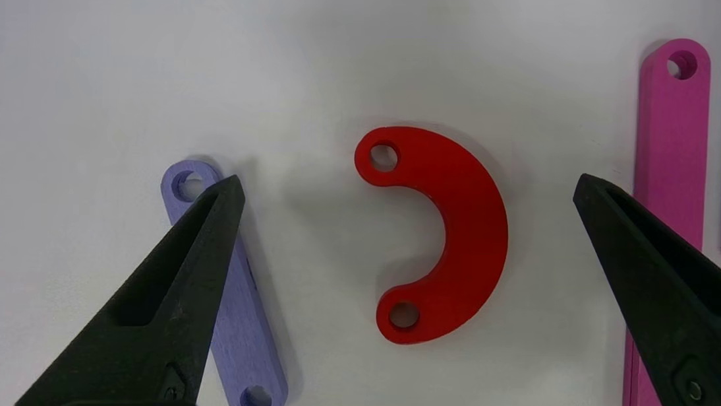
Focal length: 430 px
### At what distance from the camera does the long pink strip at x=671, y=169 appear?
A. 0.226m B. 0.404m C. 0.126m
C

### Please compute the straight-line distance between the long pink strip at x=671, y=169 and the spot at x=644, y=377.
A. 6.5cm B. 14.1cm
A

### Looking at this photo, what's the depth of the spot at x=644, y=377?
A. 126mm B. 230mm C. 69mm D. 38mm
A

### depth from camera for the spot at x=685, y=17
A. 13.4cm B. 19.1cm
A

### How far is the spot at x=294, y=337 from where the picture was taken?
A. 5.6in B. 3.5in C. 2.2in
A

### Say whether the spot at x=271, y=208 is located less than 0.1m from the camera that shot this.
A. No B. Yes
A

